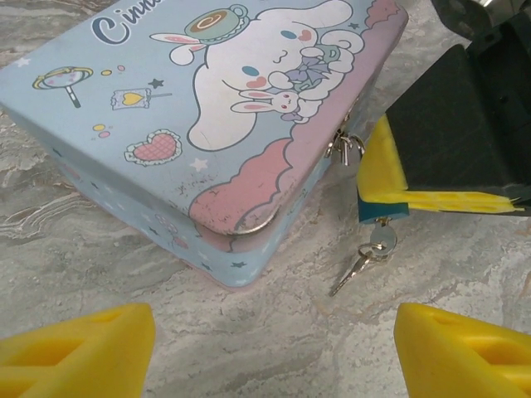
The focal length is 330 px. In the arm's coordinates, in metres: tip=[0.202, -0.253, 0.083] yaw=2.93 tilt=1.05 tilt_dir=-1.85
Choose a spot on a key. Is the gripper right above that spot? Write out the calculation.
Key: pixel (382, 240)
Where the gripper would land: (252, 356)
Gap right in the image ≈ 0.069 m
Gap up in the image ≈ 0.058 m
Image right, in the arm's axes = (cos(yaw), sin(yaw)) = (cos(2.93), sin(2.93)) = (-0.978, 0.210)
Image up, in the arm's axes = (-sin(yaw), cos(yaw)) = (-0.210, -0.978)
Move = gap right * image right + gap up * image up = 0.069 * (-0.978, 0.210) + 0.058 * (-0.210, -0.978) = (-0.080, -0.042) m
New position = tip + move = (0.202, -0.253) + (-0.080, -0.042) = (0.122, -0.295) m
Length of the move = sqrt((-0.080)^2 + (-0.042)^2) = 0.090 m
Lined up (within 0.02 m)? 0.090 >= 0.02, so no
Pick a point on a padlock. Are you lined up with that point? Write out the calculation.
Padlock: pixel (382, 212)
Where the gripper would land: (252, 356)
Gap right in the image ≈ 0.052 m
Gap up in the image ≈ 0.052 m
Image right, in the arm's axes = (cos(yaw), sin(yaw)) = (cos(2.93), sin(2.93)) = (-0.978, 0.210)
Image up, in the arm's axes = (-sin(yaw), cos(yaw)) = (-0.210, -0.978)
Move = gap right * image right + gap up * image up = 0.052 * (-0.978, 0.210) + 0.052 * (-0.210, -0.978) = (-0.062, -0.040) m
New position = tip + move = (0.202, -0.253) + (-0.062, -0.040) = (0.140, -0.293) m
Length of the move = sqrt((-0.062)^2 + (-0.040)^2) = 0.074 m
Lined up (within 0.02 m)? 0.074 >= 0.02, so no
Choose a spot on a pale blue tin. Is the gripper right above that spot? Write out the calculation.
Pale blue tin: pixel (207, 108)
Where the gripper would land: (252, 356)
Gap right in the image ≈ -0.026 m
Gap up in the image ≈ 0.076 m
Image right, in the arm's axes = (cos(yaw), sin(yaw)) = (cos(2.93), sin(2.93)) = (-0.978, 0.210)
Image up, in the arm's axes = (-sin(yaw), cos(yaw)) = (-0.210, -0.978)
Move = gap right * image right + gap up * image up = -0.026 * (-0.978, 0.210) + 0.076 * (-0.210, -0.978) = (0.009, -0.080) m
New position = tip + move = (0.202, -0.253) + (0.009, -0.080) = (0.211, -0.333) m
Length of the move = sqrt(0.009^2 + (-0.080)^2) = 0.081 m
Lined up (within 0.02 m)? 0.081 >= 0.02, so no
